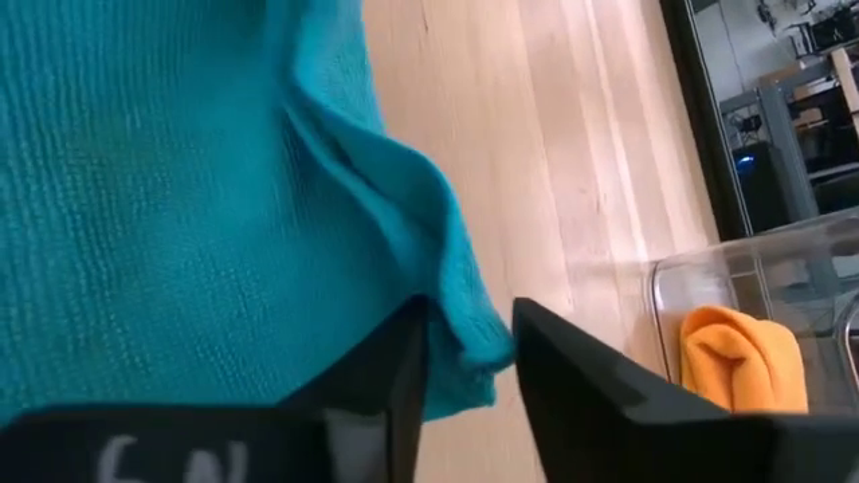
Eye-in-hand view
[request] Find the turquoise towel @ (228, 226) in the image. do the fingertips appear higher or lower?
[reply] In the image, the fingertips appear lower than the turquoise towel @ (228, 226).
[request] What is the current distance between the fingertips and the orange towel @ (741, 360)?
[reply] Right now, the orange towel @ (741, 360) is 22.9 cm from the gripper tips.
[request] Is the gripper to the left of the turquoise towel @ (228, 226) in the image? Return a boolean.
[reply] false
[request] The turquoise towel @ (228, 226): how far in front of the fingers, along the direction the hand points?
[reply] In the pointing direction, the distance still to close between the jaws and the turquoise towel @ (228, 226) is 0.8 cm.
